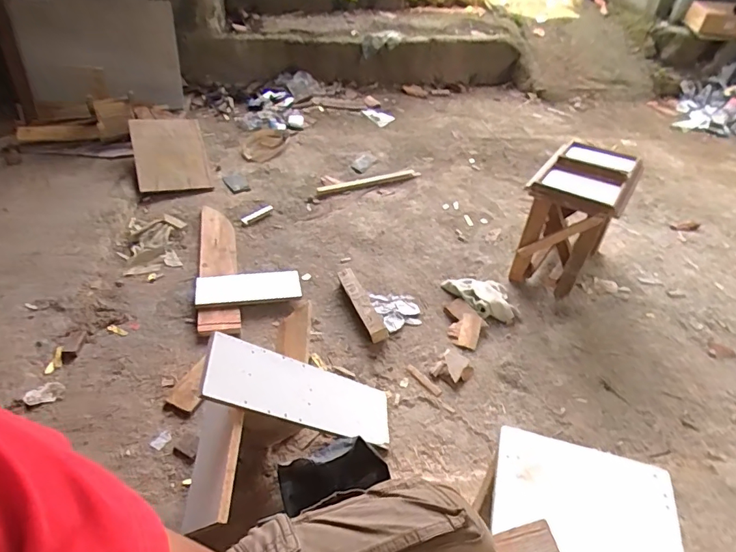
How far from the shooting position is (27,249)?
1.275 m

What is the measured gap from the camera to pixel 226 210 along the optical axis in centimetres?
153.6

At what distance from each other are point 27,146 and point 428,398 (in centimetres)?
169.5

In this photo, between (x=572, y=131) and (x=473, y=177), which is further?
(x=572, y=131)

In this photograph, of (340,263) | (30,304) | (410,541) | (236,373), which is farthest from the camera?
(340,263)

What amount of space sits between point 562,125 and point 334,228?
4.677 feet

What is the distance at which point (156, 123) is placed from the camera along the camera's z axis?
1746 mm

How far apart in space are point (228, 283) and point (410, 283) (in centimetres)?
49.9

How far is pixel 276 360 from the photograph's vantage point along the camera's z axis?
0.864 metres

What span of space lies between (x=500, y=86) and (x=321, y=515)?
253.6cm

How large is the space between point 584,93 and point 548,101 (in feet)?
0.678

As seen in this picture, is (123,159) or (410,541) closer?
(410,541)

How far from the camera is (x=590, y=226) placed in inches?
44.16

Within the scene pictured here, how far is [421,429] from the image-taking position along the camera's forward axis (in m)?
0.979

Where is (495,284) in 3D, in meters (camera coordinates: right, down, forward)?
(0.352, 0.023, 1.285)

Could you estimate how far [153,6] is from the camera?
2.192 metres

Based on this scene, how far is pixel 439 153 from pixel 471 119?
1.315 feet

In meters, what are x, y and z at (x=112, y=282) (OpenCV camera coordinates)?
(-0.686, 0.017, 1.231)

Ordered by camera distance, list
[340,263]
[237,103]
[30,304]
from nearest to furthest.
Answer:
1. [30,304]
2. [340,263]
3. [237,103]

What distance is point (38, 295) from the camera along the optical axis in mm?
1143

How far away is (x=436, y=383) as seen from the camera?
1.067 meters

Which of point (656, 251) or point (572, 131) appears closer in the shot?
point (656, 251)

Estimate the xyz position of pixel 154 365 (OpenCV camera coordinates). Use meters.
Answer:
(-0.483, 0.203, 1.039)
